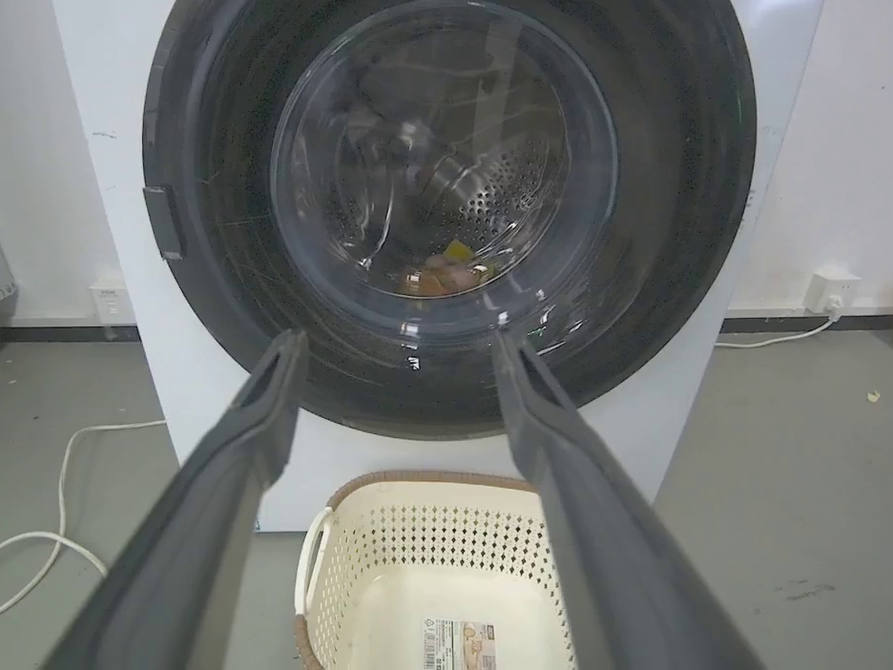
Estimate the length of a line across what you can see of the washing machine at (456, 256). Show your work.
True size ≈ 59.6 cm
Opposite edges: (119, 256), (744, 256)
Size in pixels = 744 − 119 = 625 px
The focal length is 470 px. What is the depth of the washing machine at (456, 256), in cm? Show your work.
Distance = focal length × true size ÷ size in pixels = 470 × 59.6 ÷ 625 = 44.8 cm
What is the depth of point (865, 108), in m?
0.887
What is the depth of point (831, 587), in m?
0.576
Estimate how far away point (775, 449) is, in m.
0.795
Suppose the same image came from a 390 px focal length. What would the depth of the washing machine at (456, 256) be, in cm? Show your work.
Distance = focal length × true size ÷ size in pixels = 390 × 59.6 ÷ 625 = 37.2 cm
